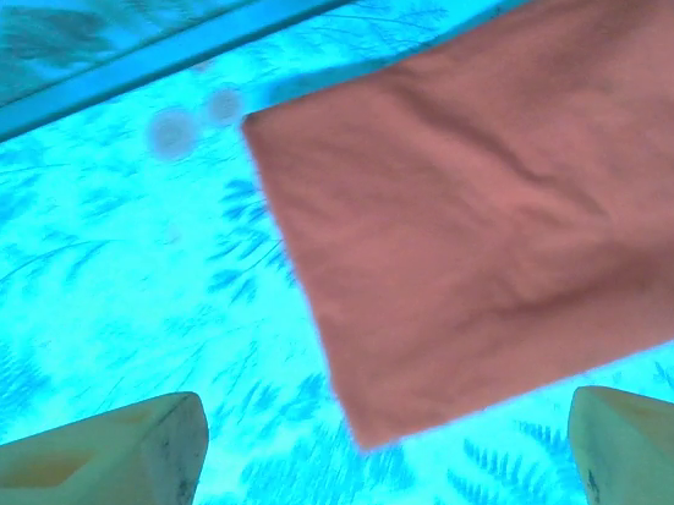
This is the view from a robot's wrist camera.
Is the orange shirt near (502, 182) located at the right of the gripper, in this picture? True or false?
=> True
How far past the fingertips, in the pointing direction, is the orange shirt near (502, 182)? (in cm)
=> 18.3 centimetres
